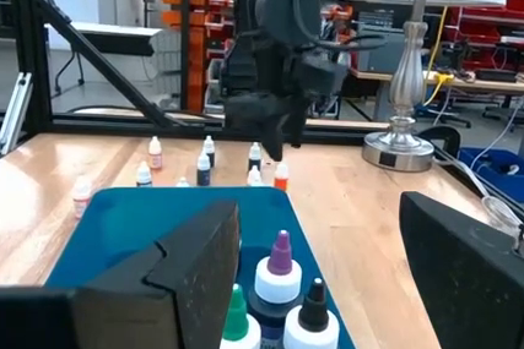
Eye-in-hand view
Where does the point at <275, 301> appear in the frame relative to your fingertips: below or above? below
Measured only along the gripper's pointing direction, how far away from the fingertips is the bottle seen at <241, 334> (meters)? 0.047m
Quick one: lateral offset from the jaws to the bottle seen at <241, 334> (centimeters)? left: 3.0cm
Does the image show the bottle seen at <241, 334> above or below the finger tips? below
